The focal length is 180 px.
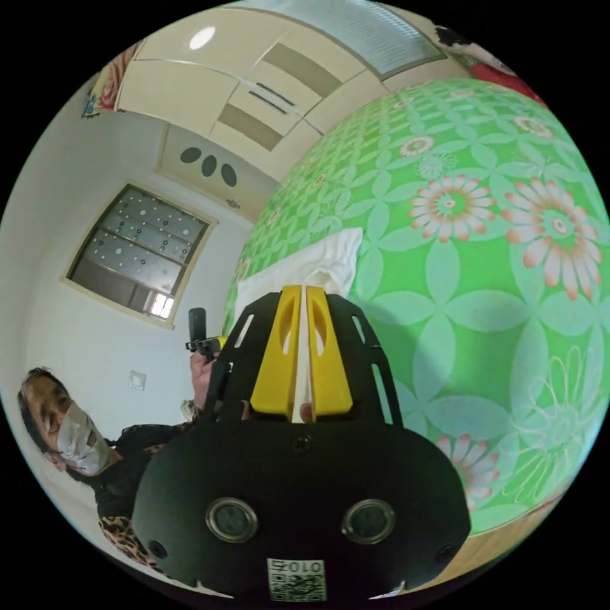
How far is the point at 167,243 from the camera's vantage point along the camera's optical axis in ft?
5.382

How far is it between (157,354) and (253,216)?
2.026 m

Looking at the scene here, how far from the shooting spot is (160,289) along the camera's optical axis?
1590 millimetres

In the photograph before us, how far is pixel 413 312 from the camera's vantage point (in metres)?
0.136

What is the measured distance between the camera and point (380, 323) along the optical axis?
159mm

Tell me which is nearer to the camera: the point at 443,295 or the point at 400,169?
the point at 443,295

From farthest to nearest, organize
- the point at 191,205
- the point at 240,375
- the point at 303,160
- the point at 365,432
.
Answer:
the point at 191,205, the point at 303,160, the point at 240,375, the point at 365,432

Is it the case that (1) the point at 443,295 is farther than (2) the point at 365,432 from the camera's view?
Yes

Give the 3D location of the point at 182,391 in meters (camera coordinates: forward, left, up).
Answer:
(1.540, 1.349, -0.851)

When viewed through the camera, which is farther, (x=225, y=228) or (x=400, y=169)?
(x=225, y=228)

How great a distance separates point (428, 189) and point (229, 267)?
2.273 metres

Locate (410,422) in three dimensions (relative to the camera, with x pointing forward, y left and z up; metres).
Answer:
(0.108, -0.080, -0.084)

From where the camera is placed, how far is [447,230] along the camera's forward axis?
0.412ft

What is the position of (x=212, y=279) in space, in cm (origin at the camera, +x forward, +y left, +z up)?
(194.2, 112.6, 39.2)

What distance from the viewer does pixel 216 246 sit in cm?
199.4

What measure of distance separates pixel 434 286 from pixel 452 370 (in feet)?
0.229

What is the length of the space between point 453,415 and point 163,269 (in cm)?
238.5

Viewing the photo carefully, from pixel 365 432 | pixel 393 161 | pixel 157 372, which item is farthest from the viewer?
pixel 157 372

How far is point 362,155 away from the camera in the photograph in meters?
0.272

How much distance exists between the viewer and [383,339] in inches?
5.96

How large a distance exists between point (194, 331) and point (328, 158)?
615mm

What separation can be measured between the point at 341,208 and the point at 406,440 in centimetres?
31.0

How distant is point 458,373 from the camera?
0.310 ft
